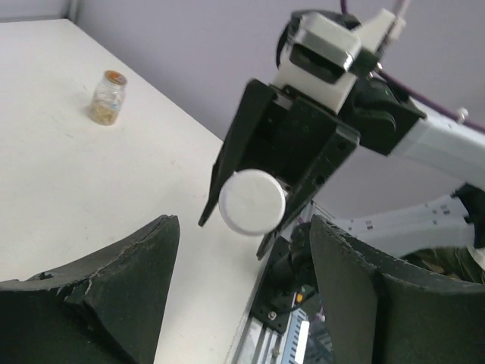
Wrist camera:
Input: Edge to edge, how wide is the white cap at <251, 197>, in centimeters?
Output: 4.4 centimeters
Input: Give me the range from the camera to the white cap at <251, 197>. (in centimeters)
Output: 19.9 centimeters
